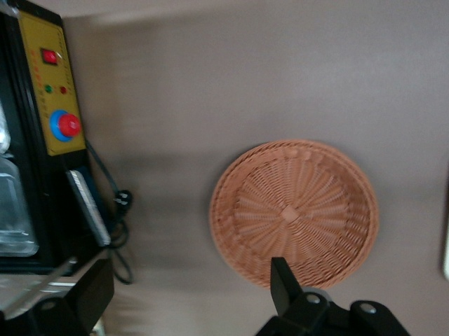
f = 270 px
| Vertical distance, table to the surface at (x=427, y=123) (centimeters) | 0.0 |
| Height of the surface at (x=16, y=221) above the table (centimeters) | 11.3 |
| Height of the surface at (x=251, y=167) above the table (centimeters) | 2.5 |
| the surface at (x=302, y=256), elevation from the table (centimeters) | 1.7 |
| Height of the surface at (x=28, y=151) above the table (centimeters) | 13.7 |
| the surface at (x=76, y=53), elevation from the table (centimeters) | 0.0 |
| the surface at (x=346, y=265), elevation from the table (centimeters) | 4.7 |
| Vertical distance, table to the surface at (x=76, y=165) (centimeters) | 5.1 |
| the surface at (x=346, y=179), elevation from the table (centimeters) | 3.2 |
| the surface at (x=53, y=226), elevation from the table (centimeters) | 13.2 |
